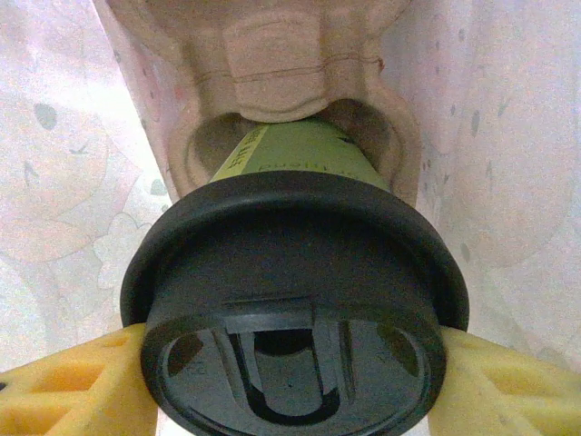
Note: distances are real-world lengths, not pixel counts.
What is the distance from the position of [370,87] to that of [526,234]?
118mm

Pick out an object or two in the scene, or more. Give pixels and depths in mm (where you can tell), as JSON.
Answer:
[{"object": "pulp tray", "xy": [271, 64], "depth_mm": 128}, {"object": "takeout coffee", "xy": [290, 168]}, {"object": "black lid", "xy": [295, 301], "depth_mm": 62}]

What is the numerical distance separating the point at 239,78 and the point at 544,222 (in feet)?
0.52

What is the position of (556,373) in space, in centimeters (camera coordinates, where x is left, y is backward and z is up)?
(-5.1, -6.8, -3.0)

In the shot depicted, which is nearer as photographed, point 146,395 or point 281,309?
point 281,309

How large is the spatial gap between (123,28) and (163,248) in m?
0.09

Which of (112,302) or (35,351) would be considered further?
(112,302)

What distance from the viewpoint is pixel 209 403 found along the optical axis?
0.09 metres

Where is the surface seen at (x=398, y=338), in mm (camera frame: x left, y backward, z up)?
(-22, -71, -24)

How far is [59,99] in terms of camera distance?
0.344ft

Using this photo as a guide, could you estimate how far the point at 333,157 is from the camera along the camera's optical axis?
0.339 ft

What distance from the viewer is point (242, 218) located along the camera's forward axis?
0.250ft

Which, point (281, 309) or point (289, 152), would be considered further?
point (289, 152)

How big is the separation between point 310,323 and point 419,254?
3.3cm

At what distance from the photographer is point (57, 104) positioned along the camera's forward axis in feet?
0.34

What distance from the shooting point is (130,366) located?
0.243 feet

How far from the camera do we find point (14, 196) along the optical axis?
0.09 metres

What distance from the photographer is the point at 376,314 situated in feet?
0.21
